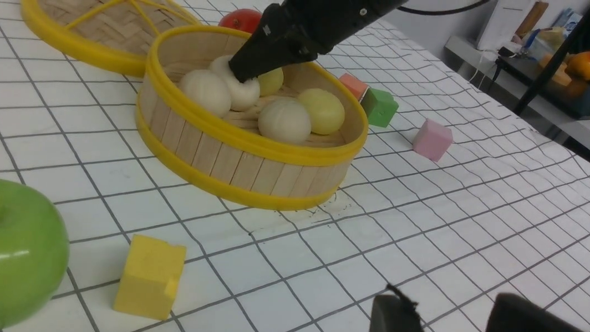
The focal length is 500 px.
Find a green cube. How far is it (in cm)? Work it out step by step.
Pixel: (380, 106)
Opposite edges: (362, 99), (393, 116)
Apparent span = √((393 - 362)² + (116 - 99)²) = 35 px
Real span ≈ 4.4 cm
Depth = focal length · real span / apparent span = 500 · 4.4 / 35 = 62.9 cm
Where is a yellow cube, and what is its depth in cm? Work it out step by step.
Pixel: (146, 295)
Opposite edges: (140, 315), (160, 240)
Apparent span = √((160 - 140)² + (315 - 240)²) = 78 px
Real span ≈ 4.7 cm
Depth = focal length · real span / apparent span = 500 · 4.7 / 78 = 30.1 cm
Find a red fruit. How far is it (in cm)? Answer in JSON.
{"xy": [242, 20], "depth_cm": 56.2}
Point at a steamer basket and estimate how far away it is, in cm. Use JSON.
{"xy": [266, 174], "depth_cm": 40.9}
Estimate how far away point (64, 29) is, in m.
0.506
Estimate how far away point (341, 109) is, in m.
0.497
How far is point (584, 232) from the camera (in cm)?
63.7
